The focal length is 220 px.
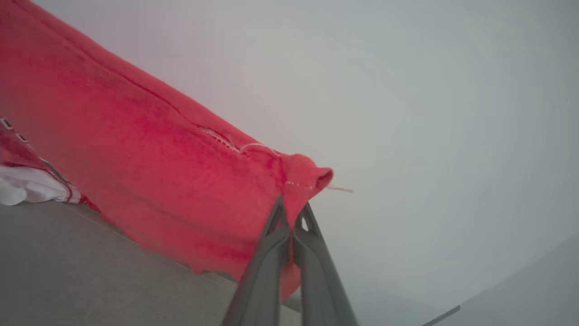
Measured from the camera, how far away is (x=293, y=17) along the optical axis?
0.206 metres

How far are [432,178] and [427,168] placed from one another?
0.051 ft

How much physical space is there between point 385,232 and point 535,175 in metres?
0.176

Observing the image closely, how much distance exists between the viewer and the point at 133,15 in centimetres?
22.2

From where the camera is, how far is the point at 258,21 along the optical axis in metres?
0.205

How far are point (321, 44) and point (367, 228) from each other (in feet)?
0.769

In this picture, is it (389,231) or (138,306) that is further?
(389,231)

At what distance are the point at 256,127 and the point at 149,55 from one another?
0.461 feet

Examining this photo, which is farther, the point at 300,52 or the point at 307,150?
the point at 307,150

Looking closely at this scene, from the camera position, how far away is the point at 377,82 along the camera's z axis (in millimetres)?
217

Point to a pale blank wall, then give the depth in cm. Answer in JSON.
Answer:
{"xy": [429, 112], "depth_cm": 22.0}

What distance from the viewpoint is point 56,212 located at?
24.9 cm

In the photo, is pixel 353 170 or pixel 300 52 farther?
pixel 353 170

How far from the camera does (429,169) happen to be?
0.809 feet

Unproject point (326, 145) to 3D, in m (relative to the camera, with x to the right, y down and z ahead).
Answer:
(0.043, -0.021, 0.257)

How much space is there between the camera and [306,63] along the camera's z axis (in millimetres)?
216

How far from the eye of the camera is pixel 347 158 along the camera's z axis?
26.0 centimetres

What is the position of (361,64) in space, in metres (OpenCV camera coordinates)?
(0.071, -0.096, 0.216)
